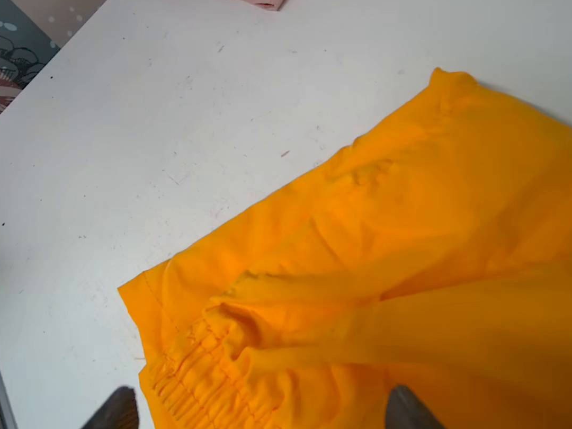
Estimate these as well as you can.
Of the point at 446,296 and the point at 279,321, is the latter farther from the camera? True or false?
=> true
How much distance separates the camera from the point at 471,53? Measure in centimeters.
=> 26.4 centimetres
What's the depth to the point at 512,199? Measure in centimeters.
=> 17.5 centimetres
